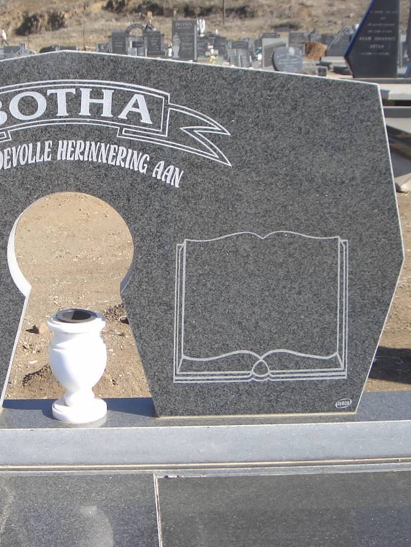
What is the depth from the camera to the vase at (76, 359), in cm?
203.0
